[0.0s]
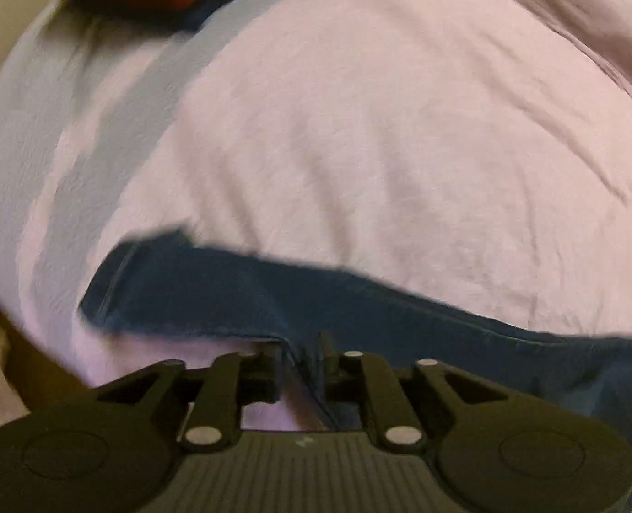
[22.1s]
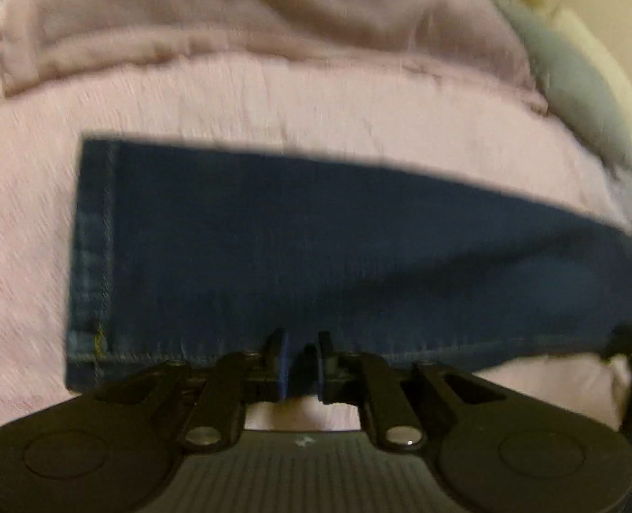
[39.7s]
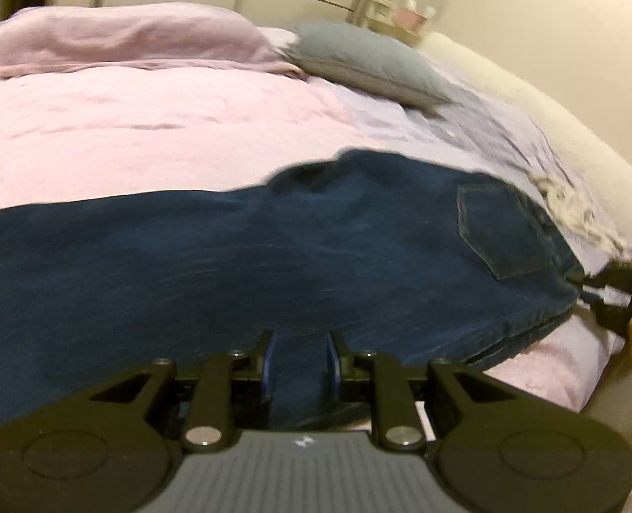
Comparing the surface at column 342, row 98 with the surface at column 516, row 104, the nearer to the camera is the surface at column 342, row 98.
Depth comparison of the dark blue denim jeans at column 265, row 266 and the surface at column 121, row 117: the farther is the surface at column 121, row 117.
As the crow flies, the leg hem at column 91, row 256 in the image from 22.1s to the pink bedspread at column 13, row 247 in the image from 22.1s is 4.4 cm.
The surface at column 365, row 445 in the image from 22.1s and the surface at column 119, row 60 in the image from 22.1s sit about 24.3 cm from each other.
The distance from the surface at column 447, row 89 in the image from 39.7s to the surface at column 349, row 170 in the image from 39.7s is 58.1 cm.
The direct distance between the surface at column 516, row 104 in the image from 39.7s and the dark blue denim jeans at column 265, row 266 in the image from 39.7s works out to 132.6 cm.
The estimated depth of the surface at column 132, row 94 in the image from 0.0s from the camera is 24.8 cm.
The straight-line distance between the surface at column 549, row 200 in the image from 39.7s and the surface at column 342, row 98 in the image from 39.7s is 50.3 cm.
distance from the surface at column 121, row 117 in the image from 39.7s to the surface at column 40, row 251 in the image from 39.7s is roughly 30.0 cm
